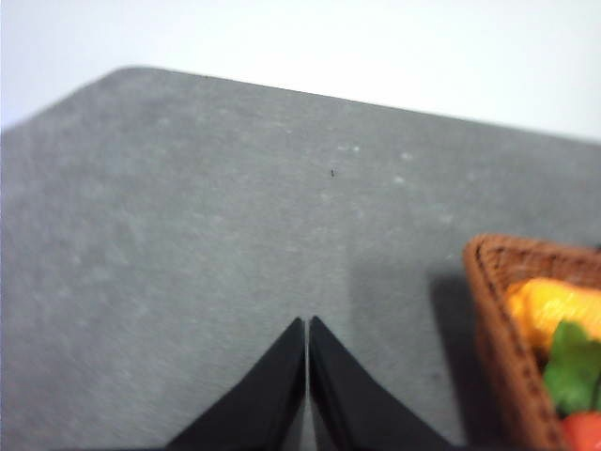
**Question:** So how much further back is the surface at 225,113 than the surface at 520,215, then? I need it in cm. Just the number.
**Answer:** 11.8

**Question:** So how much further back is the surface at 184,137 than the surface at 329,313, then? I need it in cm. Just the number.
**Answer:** 20.1

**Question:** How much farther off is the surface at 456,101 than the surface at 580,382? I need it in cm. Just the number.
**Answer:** 50.6

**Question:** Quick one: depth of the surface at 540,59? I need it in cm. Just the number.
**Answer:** 68.1

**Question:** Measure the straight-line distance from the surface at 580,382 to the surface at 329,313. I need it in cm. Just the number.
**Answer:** 15.1

